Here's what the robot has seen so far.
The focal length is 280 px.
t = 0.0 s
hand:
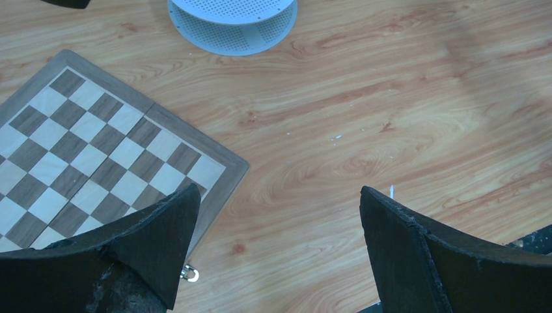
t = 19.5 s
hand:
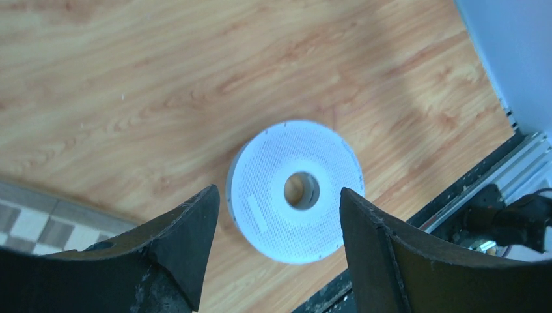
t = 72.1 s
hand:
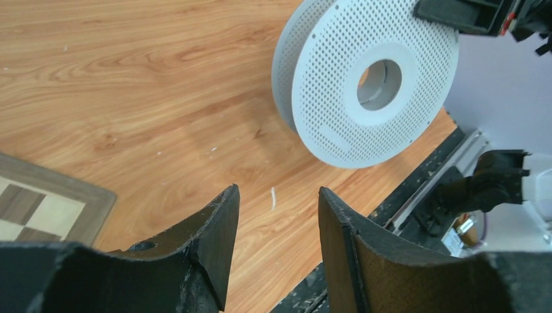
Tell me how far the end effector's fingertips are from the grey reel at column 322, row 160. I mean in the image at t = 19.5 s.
Something like 0.266 m.

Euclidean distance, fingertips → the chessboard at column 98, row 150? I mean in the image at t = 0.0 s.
roughly 0.278 m

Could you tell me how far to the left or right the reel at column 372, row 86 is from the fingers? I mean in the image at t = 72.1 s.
I'd say 0.106 m to the right.

